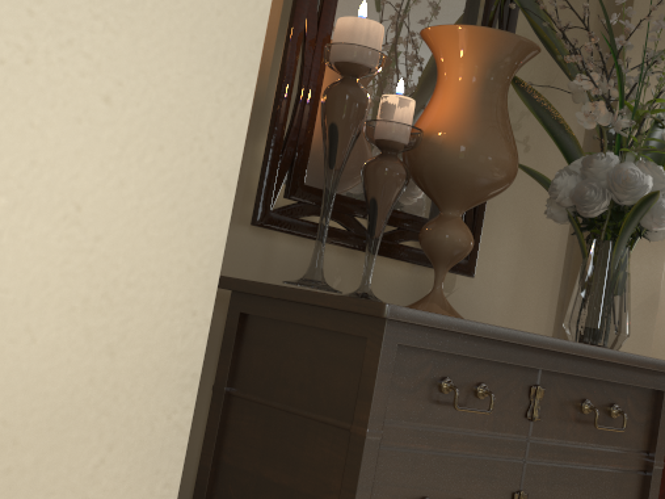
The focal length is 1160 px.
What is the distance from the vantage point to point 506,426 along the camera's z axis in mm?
1945

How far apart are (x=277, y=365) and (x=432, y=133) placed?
0.52m

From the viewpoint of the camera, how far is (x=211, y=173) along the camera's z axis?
19.7 inches

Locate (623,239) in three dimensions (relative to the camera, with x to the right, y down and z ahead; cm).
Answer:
(54, -2, 221)

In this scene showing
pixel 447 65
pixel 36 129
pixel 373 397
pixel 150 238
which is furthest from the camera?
pixel 447 65

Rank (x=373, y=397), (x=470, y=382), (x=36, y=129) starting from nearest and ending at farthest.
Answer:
(x=36, y=129)
(x=373, y=397)
(x=470, y=382)

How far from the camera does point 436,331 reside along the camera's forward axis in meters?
1.80

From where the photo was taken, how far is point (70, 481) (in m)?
0.47

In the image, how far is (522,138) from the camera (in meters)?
2.60

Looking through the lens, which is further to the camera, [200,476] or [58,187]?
[200,476]

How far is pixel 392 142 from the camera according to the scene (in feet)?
6.63

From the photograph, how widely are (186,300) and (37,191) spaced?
0.28 ft

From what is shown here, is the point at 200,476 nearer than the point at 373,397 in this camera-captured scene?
No

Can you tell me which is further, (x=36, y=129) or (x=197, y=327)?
(x=197, y=327)

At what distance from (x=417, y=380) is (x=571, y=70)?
907 mm

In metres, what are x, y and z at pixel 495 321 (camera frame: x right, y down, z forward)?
(0.35, 0.16, 2.58)

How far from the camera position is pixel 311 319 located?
185 centimetres

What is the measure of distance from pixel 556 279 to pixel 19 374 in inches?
92.7

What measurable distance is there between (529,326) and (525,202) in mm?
279

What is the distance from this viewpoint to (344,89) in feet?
6.38

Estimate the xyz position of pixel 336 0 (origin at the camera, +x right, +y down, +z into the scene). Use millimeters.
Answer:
(8, -467, 2165)

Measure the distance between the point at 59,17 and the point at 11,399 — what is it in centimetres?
15

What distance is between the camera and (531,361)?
196 cm
